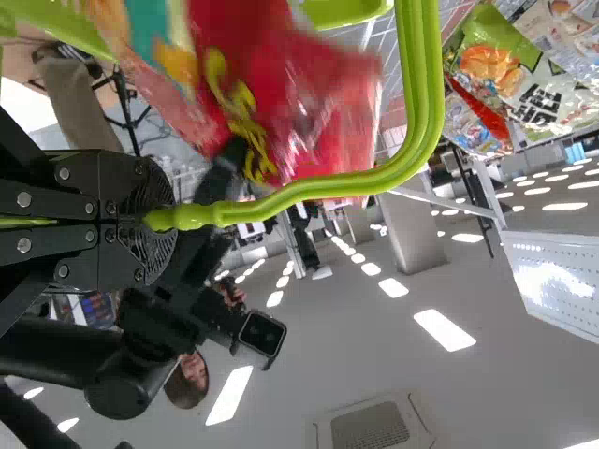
The vector from pixel column 124, row 395 to the green handles at column 416, row 140 has a length of forty centimetres.
From the viewpoint of this photo, the green handles at column 416, row 140 are fourteen centimetres away.
The camera's distance to pixel column 124, row 395 comes out to thirty-nine centimetres.
The camera's distance to pixel column 329, row 57 comes out to eighteen centimetres.
Looking through the camera, pixel column 350, row 51 is about eighteen centimetres away.
From where the picture was taken, pixel column 83, row 284 is about fourteen centimetres away.
Of pixel column 321, row 66 and pixel column 236, row 267, nearest the camera position is pixel column 321, row 66.
Pixel column 132, row 311 is at a depth of thirty-two centimetres.
